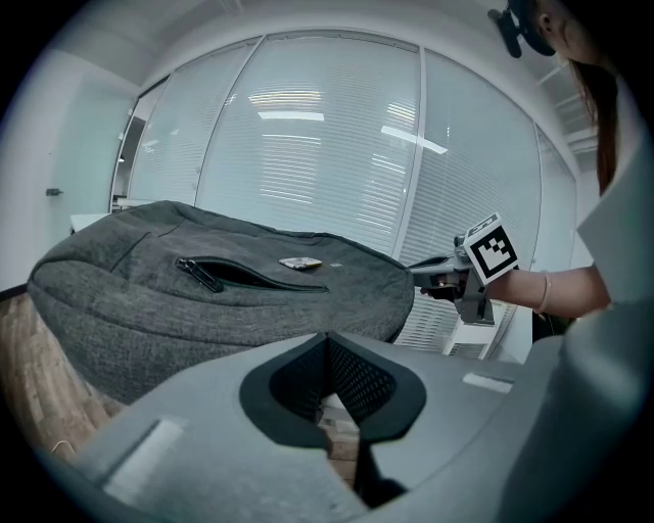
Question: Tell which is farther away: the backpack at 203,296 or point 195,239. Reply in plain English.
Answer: Of the backpack at 203,296 and point 195,239, the one with the larger depth is point 195,239.

